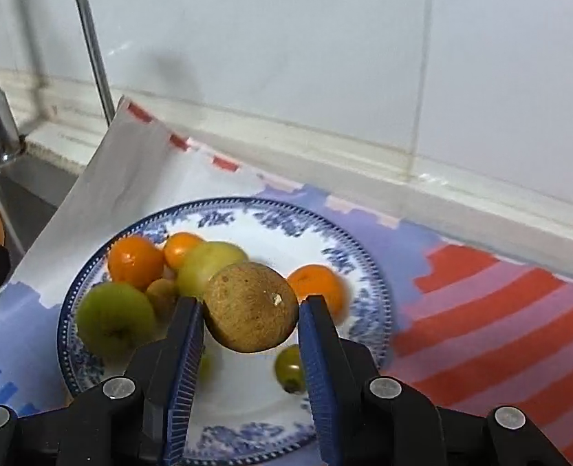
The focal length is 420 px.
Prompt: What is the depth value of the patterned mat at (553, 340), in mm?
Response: Around 249 millimetres.

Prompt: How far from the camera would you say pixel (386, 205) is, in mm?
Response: Around 332 millimetres.

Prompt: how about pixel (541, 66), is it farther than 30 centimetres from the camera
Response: No.

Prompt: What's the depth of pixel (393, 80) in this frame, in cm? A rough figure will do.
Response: Around 28 centimetres.

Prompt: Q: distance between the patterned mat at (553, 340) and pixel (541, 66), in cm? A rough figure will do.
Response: Around 18 centimetres.

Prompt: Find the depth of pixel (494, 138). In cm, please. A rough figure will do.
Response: Around 27 centimetres.

